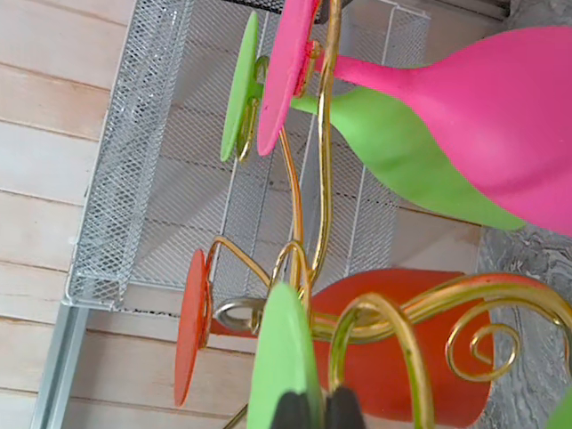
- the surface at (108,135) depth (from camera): 24 in
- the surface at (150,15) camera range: 24 in
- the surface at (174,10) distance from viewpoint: 24 in
